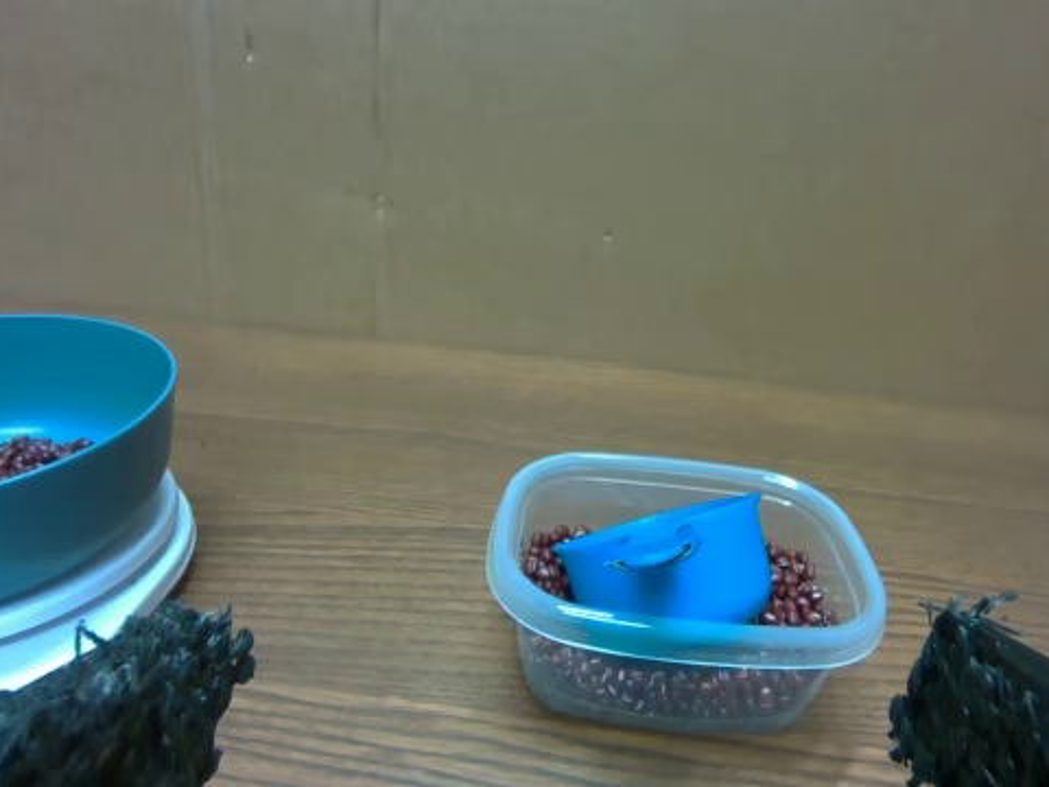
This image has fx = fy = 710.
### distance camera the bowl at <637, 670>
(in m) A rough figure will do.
It's roughly 0.27 metres from the lens.

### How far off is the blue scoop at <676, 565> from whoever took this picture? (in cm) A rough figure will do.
Close to 26 centimetres.

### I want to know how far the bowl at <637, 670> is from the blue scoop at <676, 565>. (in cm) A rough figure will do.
Close to 4 centimetres.

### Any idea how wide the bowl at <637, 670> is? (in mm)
That'd be about 151 millimetres.

